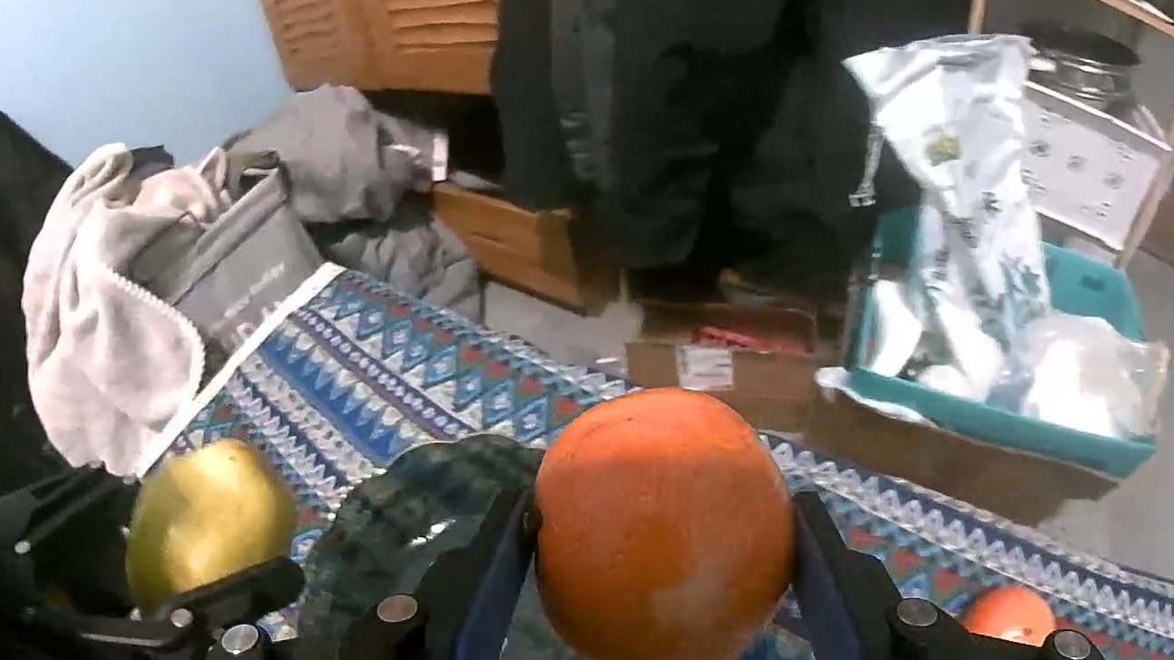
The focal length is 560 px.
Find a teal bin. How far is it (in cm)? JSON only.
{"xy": [1085, 287], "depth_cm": 54.4}
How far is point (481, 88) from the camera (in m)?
0.711
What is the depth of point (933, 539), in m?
0.338
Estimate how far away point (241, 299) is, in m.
0.529
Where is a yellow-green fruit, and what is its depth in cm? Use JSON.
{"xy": [211, 512], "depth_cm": 13.1}
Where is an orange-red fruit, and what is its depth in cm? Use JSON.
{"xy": [663, 561], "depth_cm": 9.1}
